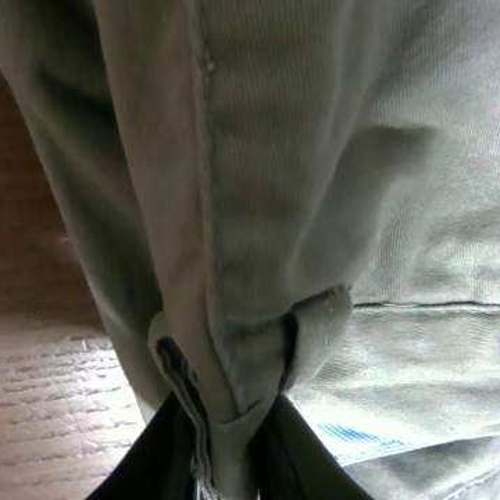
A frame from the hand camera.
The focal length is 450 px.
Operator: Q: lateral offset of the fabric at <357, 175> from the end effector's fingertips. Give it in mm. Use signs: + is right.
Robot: 27
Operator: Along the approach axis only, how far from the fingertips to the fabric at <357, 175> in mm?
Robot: 18
